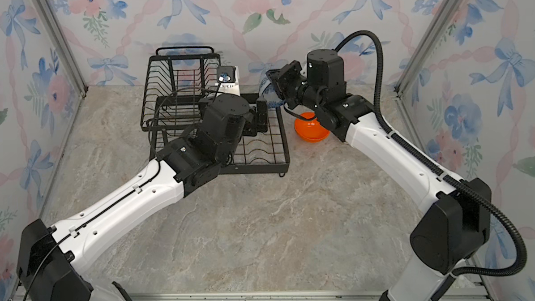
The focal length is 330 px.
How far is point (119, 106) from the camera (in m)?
1.17
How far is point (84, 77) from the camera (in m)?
1.23
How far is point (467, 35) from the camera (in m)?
0.94
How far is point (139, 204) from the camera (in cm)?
46.9
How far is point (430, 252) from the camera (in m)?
0.49
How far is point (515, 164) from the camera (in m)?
0.78
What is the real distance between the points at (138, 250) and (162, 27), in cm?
66.6
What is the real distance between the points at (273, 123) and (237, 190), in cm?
26.8
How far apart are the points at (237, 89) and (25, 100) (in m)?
0.64
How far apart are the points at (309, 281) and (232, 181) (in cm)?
32.9
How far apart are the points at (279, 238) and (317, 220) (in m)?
0.12
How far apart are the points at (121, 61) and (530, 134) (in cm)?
114.9
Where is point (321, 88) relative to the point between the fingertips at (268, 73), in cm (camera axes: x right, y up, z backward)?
7.0, -5.8, 20.2
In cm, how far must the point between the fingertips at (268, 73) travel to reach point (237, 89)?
22.7
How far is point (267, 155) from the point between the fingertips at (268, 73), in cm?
30.6
